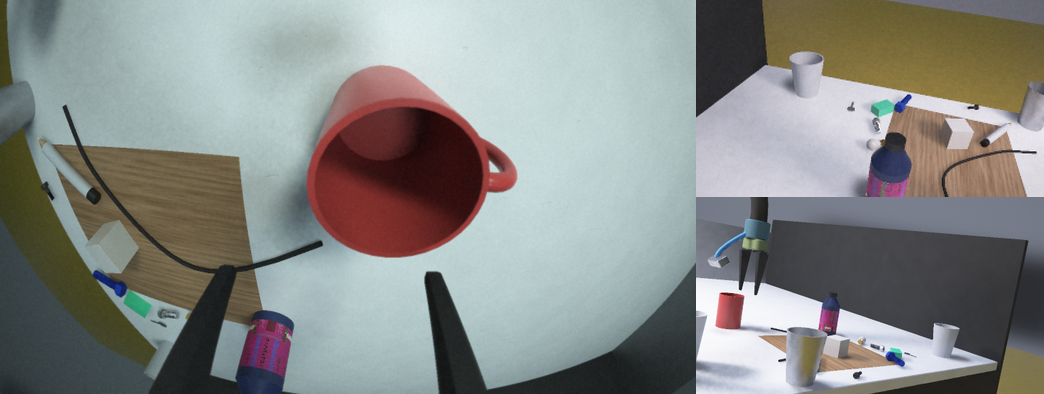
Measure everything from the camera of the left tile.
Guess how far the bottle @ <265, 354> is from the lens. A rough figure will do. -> 28 centimeters.
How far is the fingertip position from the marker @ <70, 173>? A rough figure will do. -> 35 centimeters.
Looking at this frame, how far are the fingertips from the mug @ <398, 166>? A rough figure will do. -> 10 centimeters.
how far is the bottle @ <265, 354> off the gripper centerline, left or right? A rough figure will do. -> 9 centimeters to the left.
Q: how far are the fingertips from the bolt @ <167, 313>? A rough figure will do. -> 43 centimeters.
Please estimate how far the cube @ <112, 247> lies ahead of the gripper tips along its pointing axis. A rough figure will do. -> 8 centimeters.
